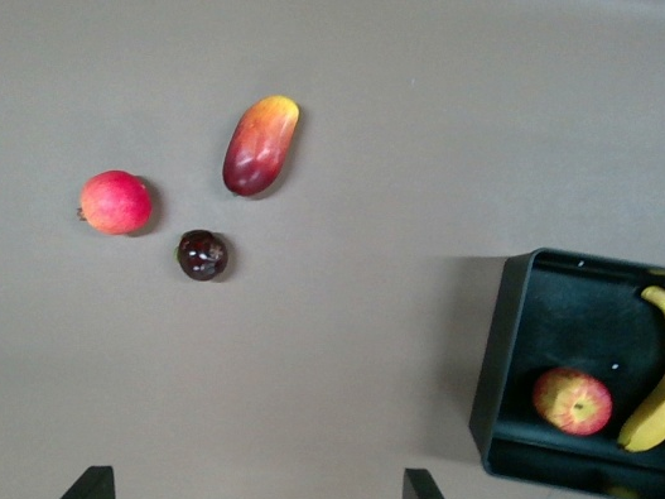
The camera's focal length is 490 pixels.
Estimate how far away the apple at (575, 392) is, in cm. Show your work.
Actual span: about 6.6 cm
Edge pixels: (558, 427), (586, 373)
Apparent span = sqrt((586 - 558)^2 + (427 - 373)^2) = 61 px
Distance = focal length * actual span / apparent span = 490 * 6.6 / 61 = 53.0 cm
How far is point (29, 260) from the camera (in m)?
0.647
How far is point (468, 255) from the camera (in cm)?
58.3
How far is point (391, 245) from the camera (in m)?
0.592
